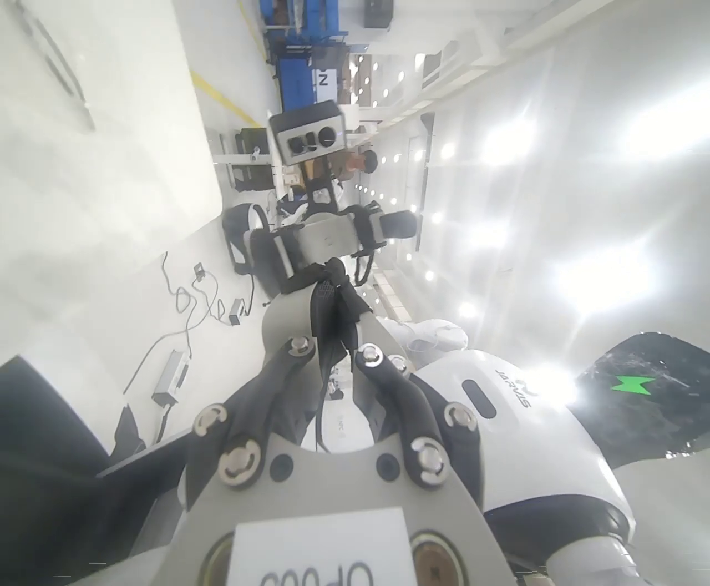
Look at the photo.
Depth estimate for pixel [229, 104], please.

2668 millimeters

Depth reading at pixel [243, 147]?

2712 millimeters

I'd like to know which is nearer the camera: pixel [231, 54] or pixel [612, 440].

pixel [612, 440]

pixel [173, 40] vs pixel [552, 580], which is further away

pixel [173, 40]

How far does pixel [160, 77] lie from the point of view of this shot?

422 millimeters

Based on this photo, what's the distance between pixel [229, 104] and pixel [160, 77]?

2928 millimeters

